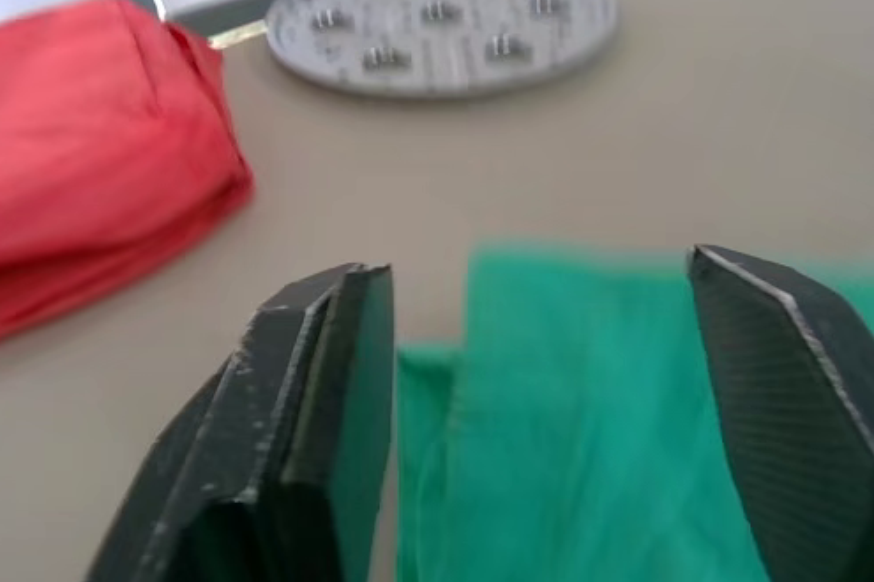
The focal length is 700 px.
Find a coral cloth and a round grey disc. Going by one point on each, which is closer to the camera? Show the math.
Coral cloth: at (73, 157), depth ~ 26.5 cm
Round grey disc: at (451, 23), depth ~ 43.6 cm
Comparison: 26.5 < 43.6
Closer to the camera: coral cloth
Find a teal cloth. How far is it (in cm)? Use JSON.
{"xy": [576, 531], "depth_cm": 17.2}
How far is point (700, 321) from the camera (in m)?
0.096
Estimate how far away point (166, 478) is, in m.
0.058
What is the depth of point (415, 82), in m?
0.374
